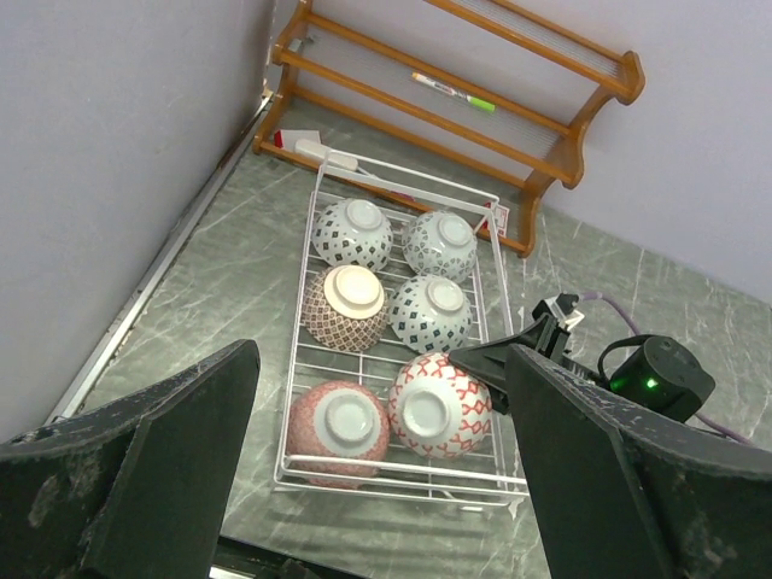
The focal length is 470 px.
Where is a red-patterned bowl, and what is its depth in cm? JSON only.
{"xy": [440, 409], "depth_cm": 47.5}
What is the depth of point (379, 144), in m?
0.854
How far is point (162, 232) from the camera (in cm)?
60.8
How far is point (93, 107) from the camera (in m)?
0.369
